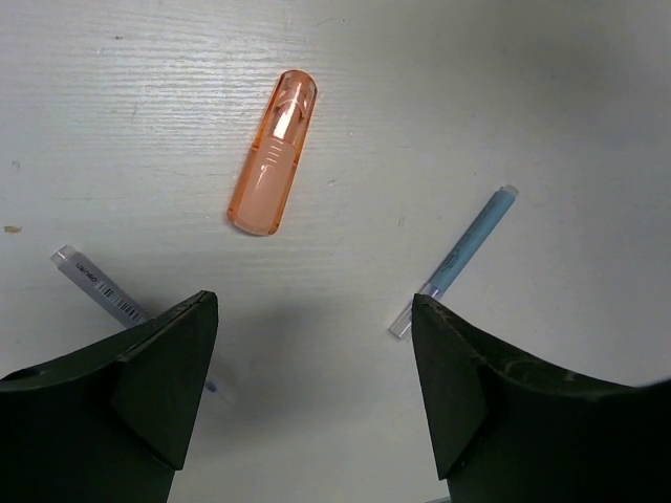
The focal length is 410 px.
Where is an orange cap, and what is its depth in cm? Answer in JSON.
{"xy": [259, 198], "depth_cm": 20.6}
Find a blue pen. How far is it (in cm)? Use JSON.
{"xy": [504, 196], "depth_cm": 25.9}
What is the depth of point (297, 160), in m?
0.216
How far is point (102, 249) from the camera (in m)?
0.202
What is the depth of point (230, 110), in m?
0.209
